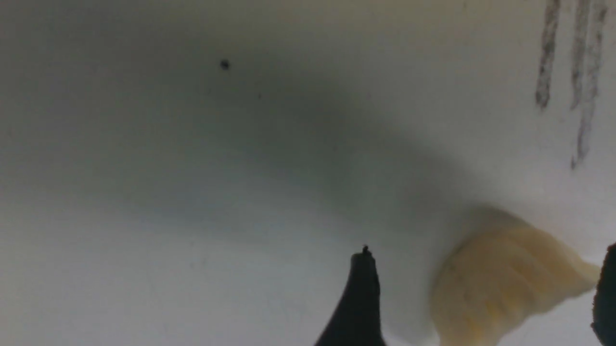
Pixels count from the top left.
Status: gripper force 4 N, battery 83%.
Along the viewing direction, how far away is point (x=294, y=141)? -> 14.6cm
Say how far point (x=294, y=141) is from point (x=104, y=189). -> 6.9cm
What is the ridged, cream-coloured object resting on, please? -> A pale, plain surface.
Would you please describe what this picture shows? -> A close, slightly blurry view shows a ridged, cream-coloured object that looks like a dumpling on a pale surface, with dark gripper tips at the bottom edge and dark streaks at the top right.
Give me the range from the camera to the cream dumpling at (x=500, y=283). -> 13.0cm
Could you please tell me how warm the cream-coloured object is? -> I can't tell from a photo.
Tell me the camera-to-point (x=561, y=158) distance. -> 14.2cm
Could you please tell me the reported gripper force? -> 4 N.
